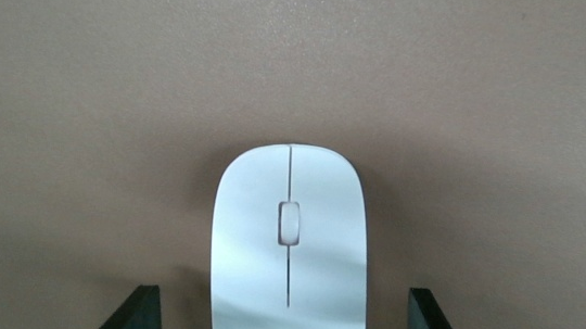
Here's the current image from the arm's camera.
- How far across, left or right, is the white oval mouse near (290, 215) from the jaws in cm?
- Right 0.2 centimetres
- in my own camera frame should I move up or down so I'm pointing straight at the white oval mouse
- Up
